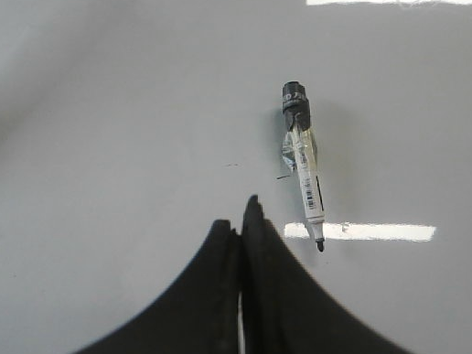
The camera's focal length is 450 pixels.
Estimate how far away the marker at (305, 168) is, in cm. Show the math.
Actual span ≈ 13.4 cm
Opposite edges: (291, 81), (318, 248)
Apparent span = √((318 − 291)² + (248 − 81)²) = 169 px
Depth = focal length × actual span / apparent span = 450 × 13.4 / 169 = 35.7 cm
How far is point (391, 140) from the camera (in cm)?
38.4
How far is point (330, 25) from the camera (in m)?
0.41
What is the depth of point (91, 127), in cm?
38.5
